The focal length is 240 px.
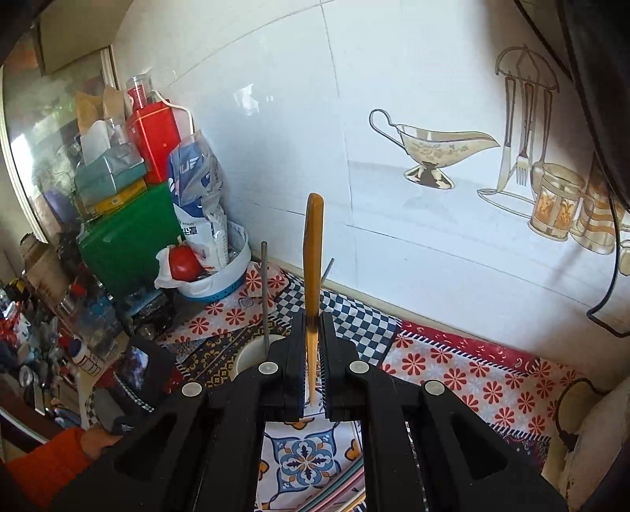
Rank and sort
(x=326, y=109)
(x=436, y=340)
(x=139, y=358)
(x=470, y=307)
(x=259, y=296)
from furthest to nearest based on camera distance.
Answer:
(x=259, y=296), (x=436, y=340), (x=470, y=307), (x=326, y=109), (x=139, y=358)

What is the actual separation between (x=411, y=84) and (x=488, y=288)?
249mm

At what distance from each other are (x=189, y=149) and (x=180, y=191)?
0.090 meters

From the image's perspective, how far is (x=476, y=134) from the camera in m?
0.160

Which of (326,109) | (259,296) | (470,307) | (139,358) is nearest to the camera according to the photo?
(139,358)

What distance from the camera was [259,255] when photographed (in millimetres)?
541

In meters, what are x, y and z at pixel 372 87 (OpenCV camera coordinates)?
(0.065, -0.174, 0.194)

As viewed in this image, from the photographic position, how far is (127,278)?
1.478 ft

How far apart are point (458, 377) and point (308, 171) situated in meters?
0.381

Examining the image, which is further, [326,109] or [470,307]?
[470,307]

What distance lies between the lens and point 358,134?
24.1 cm

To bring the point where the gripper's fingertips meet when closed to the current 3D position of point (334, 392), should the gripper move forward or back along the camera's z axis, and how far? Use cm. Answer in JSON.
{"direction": "back", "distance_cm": 5.9}

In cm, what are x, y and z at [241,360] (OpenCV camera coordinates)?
(-8.7, 13.2, 29.3)

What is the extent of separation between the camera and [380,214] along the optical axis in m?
0.292

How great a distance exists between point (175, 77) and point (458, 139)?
52.6 cm

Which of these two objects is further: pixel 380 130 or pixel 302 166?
pixel 302 166

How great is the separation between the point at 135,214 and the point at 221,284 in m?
0.262

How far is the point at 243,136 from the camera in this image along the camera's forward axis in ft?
1.152

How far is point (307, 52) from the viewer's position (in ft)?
0.657

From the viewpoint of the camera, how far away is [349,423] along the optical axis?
28.0cm

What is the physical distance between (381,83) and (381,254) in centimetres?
22.2

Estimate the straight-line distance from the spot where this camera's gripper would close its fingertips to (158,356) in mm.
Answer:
183

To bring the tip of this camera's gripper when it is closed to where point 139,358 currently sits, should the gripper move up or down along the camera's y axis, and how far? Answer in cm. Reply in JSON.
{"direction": "down", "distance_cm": 7.3}

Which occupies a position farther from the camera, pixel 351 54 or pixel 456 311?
pixel 456 311

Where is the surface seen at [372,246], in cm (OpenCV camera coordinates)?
(9.0, -1.9, 33.2)

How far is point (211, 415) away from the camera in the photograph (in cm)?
6.1

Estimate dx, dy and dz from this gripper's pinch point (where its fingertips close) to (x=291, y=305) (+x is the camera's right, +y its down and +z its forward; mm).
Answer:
(-34, 52, 339)
